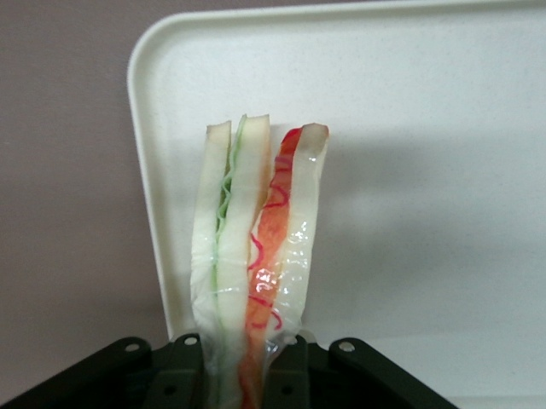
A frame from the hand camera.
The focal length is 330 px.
In this image, the depth of the surface at <252, 89> is roughly 7.0 in.
Along the camera's viewing axis, the surface at <153, 167> is 7.4 in out.
The camera sees the surface at <488, 229> at a depth of 7.8 in.
From the look of it, the surface at <473, 339> is 8.6 in from the camera.
Of the surface at <39, 130> and the surface at <73, 344>, the more distant from the viewpoint is the surface at <73, 344>.
